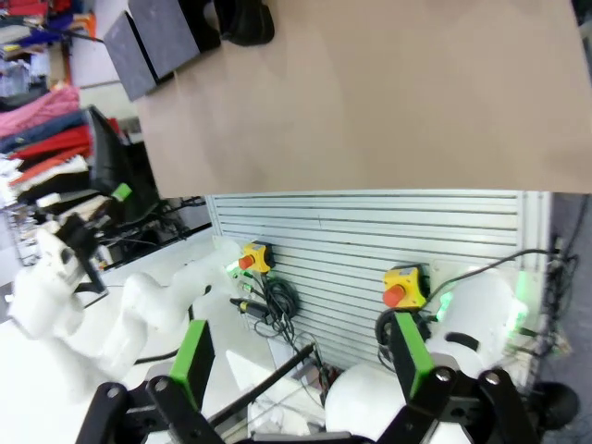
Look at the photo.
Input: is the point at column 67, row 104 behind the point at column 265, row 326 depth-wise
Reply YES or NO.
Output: YES
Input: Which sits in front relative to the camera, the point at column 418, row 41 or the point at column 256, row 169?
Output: point at column 418, row 41
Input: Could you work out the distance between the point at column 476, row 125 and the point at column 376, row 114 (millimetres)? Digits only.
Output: 160
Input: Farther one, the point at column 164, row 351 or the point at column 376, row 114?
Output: point at column 164, row 351
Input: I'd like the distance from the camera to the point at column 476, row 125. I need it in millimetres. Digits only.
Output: 393
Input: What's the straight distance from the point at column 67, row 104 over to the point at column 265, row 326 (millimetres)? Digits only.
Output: 1833
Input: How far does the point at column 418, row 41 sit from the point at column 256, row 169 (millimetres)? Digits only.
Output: 441
